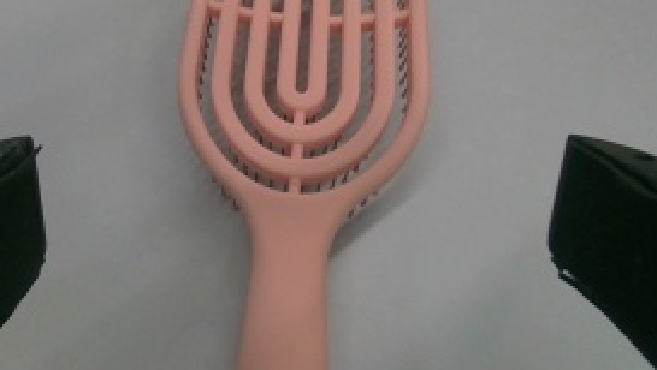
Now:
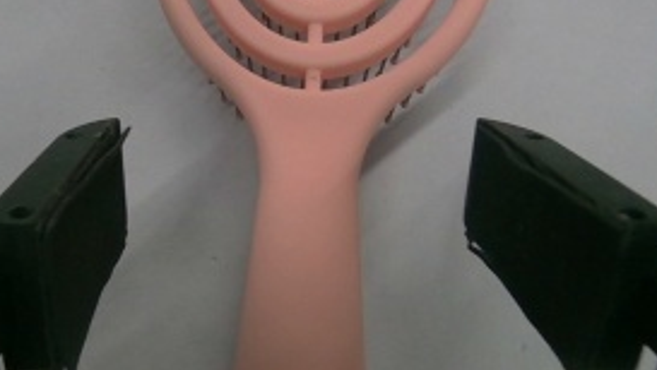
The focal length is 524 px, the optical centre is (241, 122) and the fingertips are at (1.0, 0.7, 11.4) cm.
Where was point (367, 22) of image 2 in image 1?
[335, 144]
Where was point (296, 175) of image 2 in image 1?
[280, 256]
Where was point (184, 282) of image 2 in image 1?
[186, 343]
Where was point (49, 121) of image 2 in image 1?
[78, 205]
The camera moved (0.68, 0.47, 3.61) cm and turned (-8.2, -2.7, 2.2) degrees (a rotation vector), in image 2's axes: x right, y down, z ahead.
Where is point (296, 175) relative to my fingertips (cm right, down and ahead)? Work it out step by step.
Match in image 1: (280, 256)
Lens distortion: small
Corrected for the turn = (280, 256) rotated by (8.2, 2.7, -2.2) degrees = (307, 177)
Disparity in x = 307 − 296 = 11 px
Pixels from centre = 307 − 241 = 66 px
Depth = (focal length × move right − pixels from centre × move ahead) / disparity = (524 × 0.68 − 66 × 3.61) / 11 = (356.32 − 238.26) / 11 = 118.06 / 11 = 10.7 cm
Right of the camera = (x − centre x) × depth / focal length = (296 − 241) × 10.7 / 524 = 1.1 cm
Down from the camera = (y − centre y) × depth / focal length = (175 − 122) × 10.7 / 524 = 1.1 cm
Offset = (right, down, depth) − fingertips = (1.1, 1.1, 10.7) − (1.0, 0.7, 11.4) = (0.1, 0.4, -0.7) cm
Would the fingertips close on that exact spot? yes
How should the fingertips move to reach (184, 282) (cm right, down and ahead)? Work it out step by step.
Match in image 1: (186, 343)
Lens distortion: small
Corrected for the turn = (186, 343) rotated by (8.2, 2.7, -2.2) degrees = (220, 260)
Disparity in x = 220 − 184 = 36 px
Pixels from centre = 220 − 241 = -21 px
Depth = (focal length × move right − pixels from centre × move ahead) / disparity = (524 × 0.68 − (-21) × 3.61) / 36 = (356.32 − (-75.81)) / 36 = 432.13 / 36 = 12.0 cm
Right of the camera = (x − centre x) × depth / focal length = (184 − 241) × 12.0 / 524 = -1.3 cm
Down from the camera = (y − centre y) × depth / focal length = (282 − 122) × 12.0 / 524 = 3.7 cm
Offset = (right, down, depth) − fingertips = (-1.3, 3.7, 12.0) − (1.0, 0.7, 11.4) = (-2.3, 3.0, 0.6) cm
Would the fingertips close on that exact spot? no
